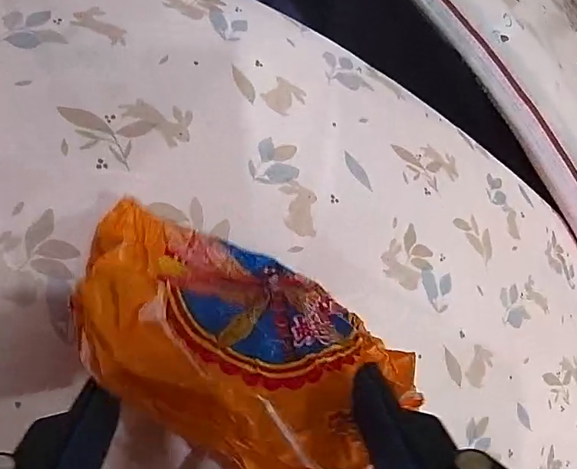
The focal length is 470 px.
[request] In this picture, how far from the camera is pixel <225, 89>? Reply in plain English.
[reply] It's about 202 mm away.
[request] Need to know if pixel <426, 364> is further from the camera than pixel <160, 144>. True or false?
[reply] True
[request] Pixel <36, 178> is how far from the camera? Reply in plain English.
[reply] Its depth is about 147 mm.
[request] What is the direct line distance between pixel <262, 83> and pixel <42, 137>? Reply in plain English.
[reply] 105 mm or so.
[request] Estimate the camera's range to pixel <42, 137>. Reply in plain English.
[reply] I'd say 153 mm.
[request] i need the depth for pixel <146, 14>
Reply in plain English.
[reply] Approximately 199 mm.
[request] Pixel <262, 83> closer than 400 mm to the lens? True or false?
[reply] True
